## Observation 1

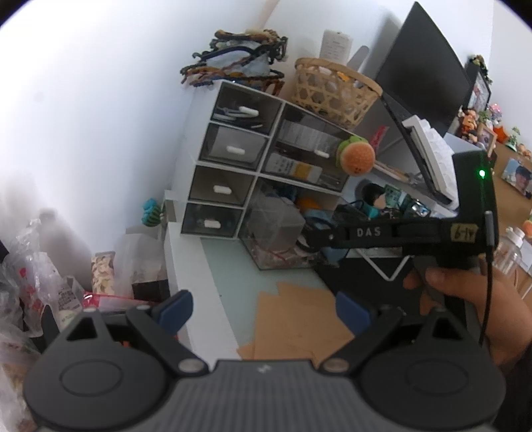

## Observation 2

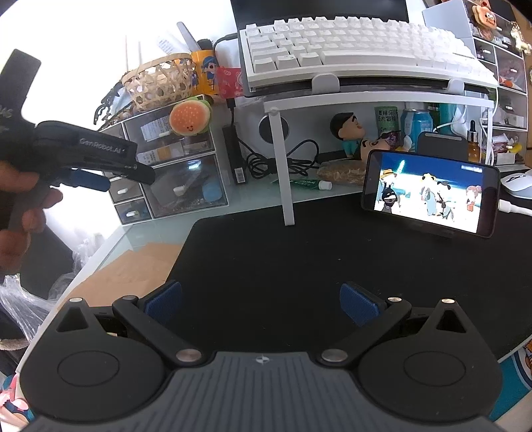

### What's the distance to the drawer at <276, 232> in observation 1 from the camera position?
The camera is separated from the drawer at <276, 232> in observation 1 by 267 mm.

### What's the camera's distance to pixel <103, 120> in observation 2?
From where the picture was taken, pixel <103, 120> in observation 2 is about 366 mm away.

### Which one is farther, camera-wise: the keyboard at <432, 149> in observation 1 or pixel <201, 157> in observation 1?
For the keyboard at <432, 149> in observation 1 versus pixel <201, 157> in observation 1, the deeper object is the keyboard at <432, 149> in observation 1.

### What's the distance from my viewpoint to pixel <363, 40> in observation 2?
The distance from the camera to pixel <363, 40> in observation 2 is 211 mm.

